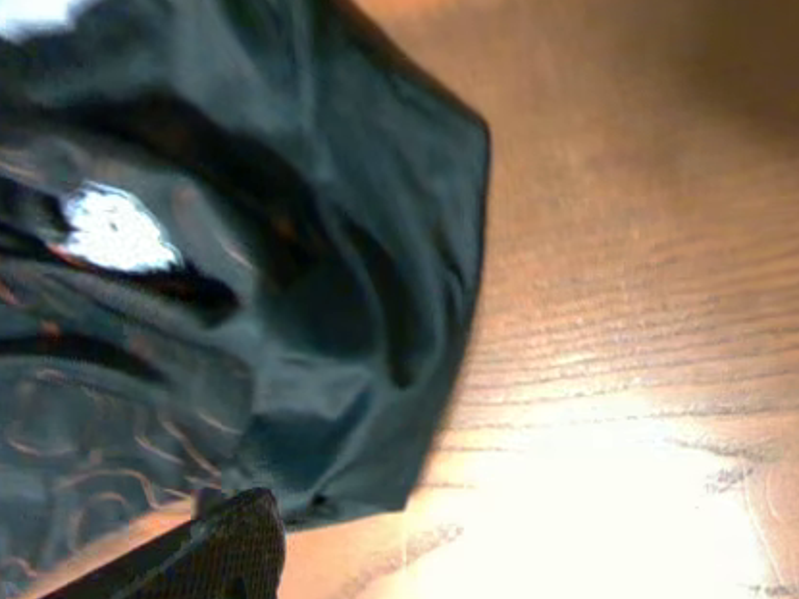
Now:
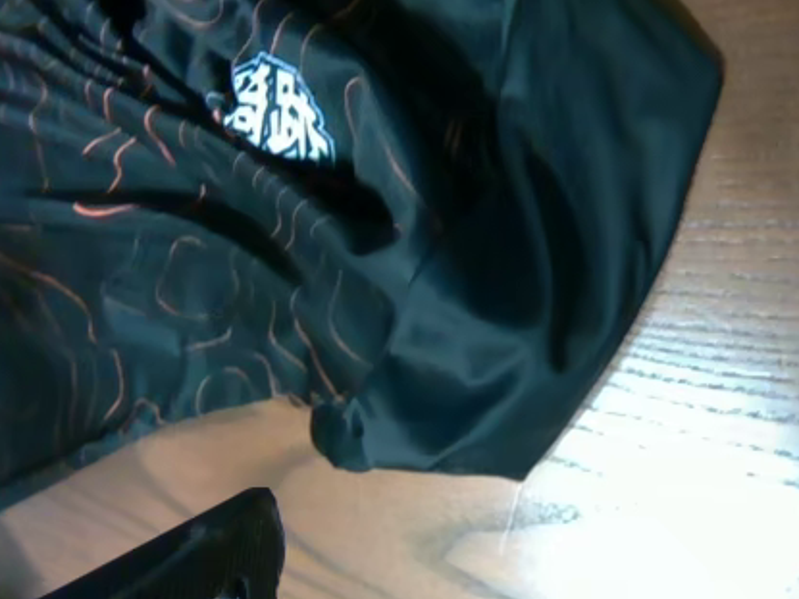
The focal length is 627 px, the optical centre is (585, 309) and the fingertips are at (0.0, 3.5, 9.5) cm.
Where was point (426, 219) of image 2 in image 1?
[264, 286]
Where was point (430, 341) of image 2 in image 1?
[287, 390]
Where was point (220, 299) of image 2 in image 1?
[84, 424]
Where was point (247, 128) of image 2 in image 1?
[85, 250]
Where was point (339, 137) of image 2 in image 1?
[178, 241]
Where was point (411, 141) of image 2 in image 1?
[241, 228]
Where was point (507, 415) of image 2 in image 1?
[368, 434]
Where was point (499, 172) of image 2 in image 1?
[324, 240]
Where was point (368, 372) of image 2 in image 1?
[239, 438]
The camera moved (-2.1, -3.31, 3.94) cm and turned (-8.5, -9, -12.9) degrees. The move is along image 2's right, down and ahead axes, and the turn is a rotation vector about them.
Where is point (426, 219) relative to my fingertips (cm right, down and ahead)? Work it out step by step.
Match in image 1: (264, 286)
Lens distortion: small
With the camera's turn undone = (264, 286) rotated by (8.5, 9, 12.9) degrees = (396, 139)
Disparity in y = 139 - 219 = -80 px
Pixels from centre = 139 - 309 = -170 px
Depth = (focal length · move down - pixels from centre · move ahead) / disparity = (627 · (-3.31) - (-170) · 3.94) / (-80) = (-2075.37 - (-669.8)) / (-80) = -1405.57 / (-80) = 17.6 cm
Right of the camera = (x - centre x) · depth / focal length = (426 - 585) · 17.6 / 627 = -4.5 cm
Down from the camera = (y - centre y) · depth / focal length = (219 - 309) · 17.6 / 627 = -2.5 cm
Offset = (right, down, depth) - fingertips = (-4.5, -2.5, 17.6) - (0.0, 3.5, 9.5) = (-4.5, -6.0, 8.1) cm
Would the fingertips close on that exact spot? no
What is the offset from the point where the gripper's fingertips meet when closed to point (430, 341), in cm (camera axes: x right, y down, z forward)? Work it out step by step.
Match in image 1: (287, 390)
Lens distortion: small
With the camera's turn undone = (287, 390) rotated by (8.5, 9, 12.9) degrees = (400, 241)
Disparity in y = 241 - 341 = -100 px
Pixels from centre = 241 - 309 = -68 px
Depth = (focal length · move down - pixels from centre · move ahead) / disparity = (627 · (-3.31) - (-68) · 3.94) / (-100) = (-2075.37 - (-267.92)) / (-100) = -1807.45 / (-100) = 18.1 cm
Right of the camera = (x - centre x) · depth / focal length = (430 - 585) · 18.1 / 627 = -4.5 cm
Down from the camera = (y - centre y) · depth / focal length = (341 - 309) · 18.1 / 627 = 0.9 cm
Offset = (right, down, depth) - fingertips = (-4.5, 0.9, 18.1) - (0.0, 3.5, 9.5) = (-4.5, -2.6, 8.6) cm
Would the fingertips close on that exact spot? no
